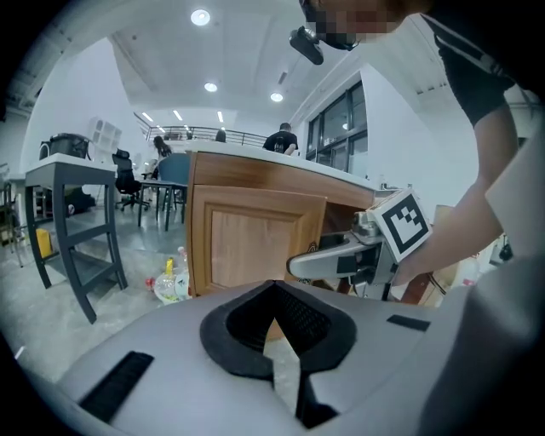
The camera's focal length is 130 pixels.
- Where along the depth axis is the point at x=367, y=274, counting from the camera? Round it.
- 5 in
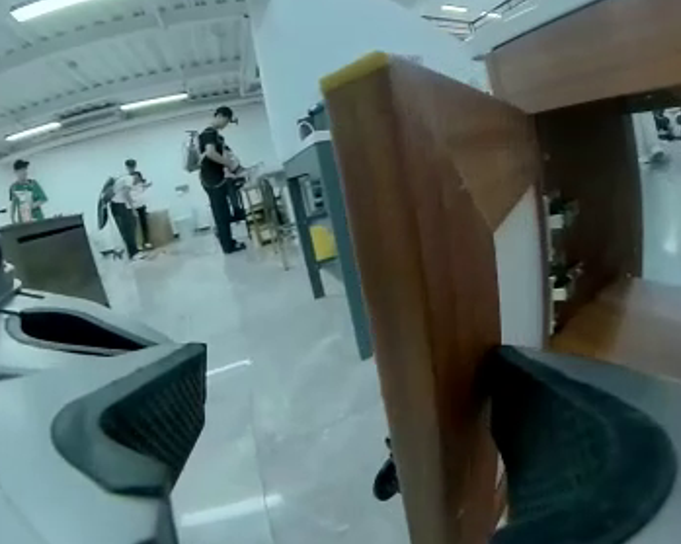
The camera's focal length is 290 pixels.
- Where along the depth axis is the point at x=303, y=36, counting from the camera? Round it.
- 107 in
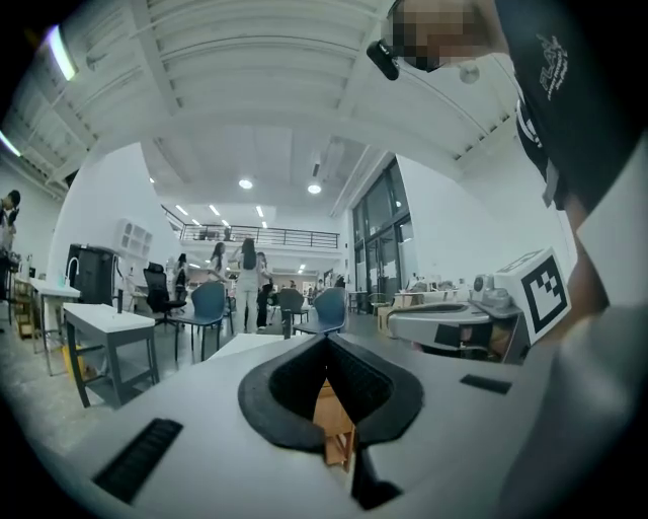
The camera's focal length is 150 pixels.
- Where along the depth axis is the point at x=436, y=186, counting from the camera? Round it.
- 90 in
